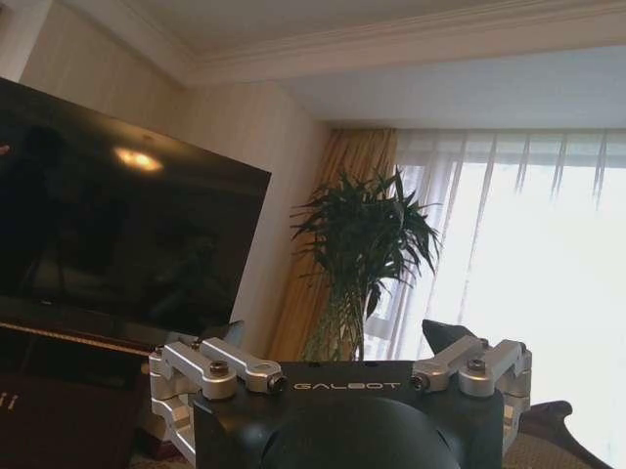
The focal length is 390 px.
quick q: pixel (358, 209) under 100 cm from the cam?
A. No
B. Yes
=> A
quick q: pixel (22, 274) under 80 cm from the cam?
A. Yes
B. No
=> B
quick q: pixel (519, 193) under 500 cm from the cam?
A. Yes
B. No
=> A
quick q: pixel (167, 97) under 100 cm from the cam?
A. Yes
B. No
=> B
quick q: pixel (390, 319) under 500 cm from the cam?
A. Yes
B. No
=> A
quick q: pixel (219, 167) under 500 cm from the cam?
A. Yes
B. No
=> A
